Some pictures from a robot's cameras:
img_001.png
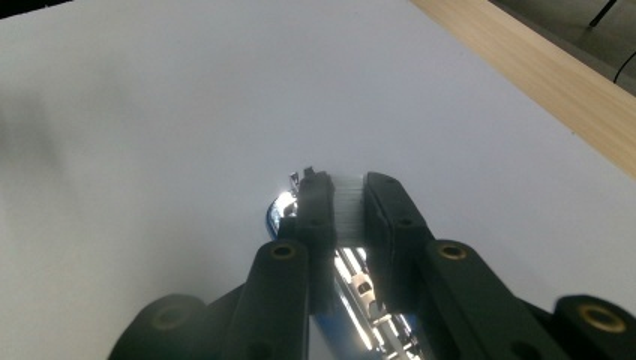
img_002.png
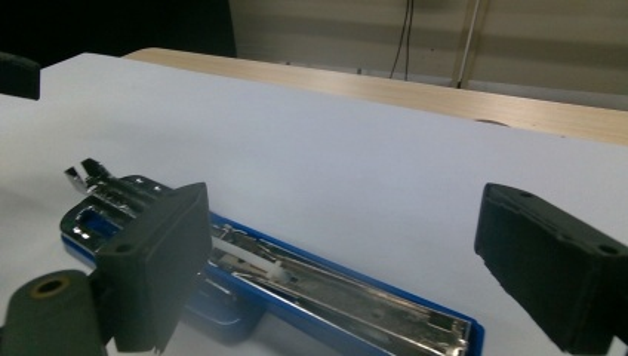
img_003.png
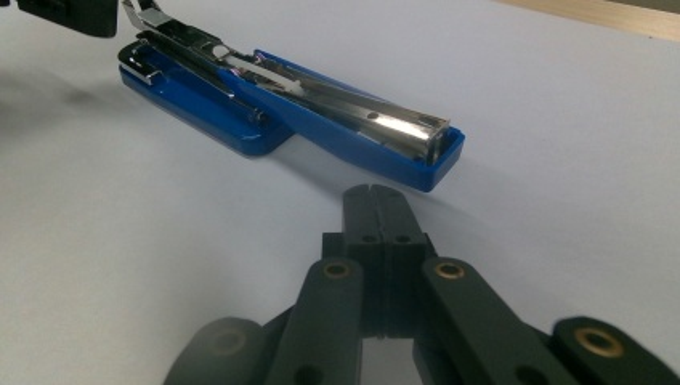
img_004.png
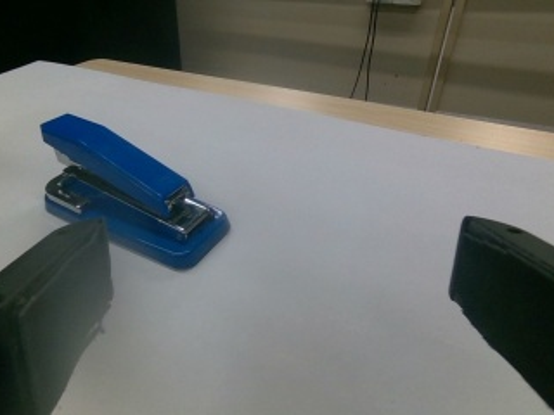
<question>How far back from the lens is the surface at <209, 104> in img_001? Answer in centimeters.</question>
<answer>27.0cm</answer>
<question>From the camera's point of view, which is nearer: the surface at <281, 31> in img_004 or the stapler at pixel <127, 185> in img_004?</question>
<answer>the stapler at pixel <127, 185> in img_004</answer>
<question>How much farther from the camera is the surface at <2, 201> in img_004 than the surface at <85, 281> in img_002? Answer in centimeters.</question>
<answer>20.4cm</answer>
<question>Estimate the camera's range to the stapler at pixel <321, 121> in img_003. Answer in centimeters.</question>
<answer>13.4cm</answer>
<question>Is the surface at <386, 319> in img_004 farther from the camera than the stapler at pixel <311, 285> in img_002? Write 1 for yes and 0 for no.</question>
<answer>1</answer>
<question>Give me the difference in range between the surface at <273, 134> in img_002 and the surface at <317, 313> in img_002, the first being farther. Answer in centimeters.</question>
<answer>15.3cm</answer>
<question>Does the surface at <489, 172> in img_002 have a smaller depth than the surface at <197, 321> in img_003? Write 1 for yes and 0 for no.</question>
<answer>0</answer>
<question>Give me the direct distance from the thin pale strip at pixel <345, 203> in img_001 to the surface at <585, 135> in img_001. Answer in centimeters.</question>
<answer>27.9cm</answer>
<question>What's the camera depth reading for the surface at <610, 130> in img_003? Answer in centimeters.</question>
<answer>16.7cm</answer>
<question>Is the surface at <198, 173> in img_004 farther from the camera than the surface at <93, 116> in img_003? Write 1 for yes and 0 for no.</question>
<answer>1</answer>
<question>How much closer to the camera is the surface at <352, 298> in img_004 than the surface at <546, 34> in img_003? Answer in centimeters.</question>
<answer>3.3cm</answer>
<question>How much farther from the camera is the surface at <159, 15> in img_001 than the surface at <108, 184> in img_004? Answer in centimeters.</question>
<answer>10.6cm</answer>
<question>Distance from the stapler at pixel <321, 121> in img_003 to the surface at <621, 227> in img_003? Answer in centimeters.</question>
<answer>12.2cm</answer>
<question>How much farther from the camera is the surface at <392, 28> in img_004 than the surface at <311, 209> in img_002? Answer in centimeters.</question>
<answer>109.3cm</answer>
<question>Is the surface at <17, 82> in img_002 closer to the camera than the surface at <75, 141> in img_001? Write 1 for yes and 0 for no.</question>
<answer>1</answer>
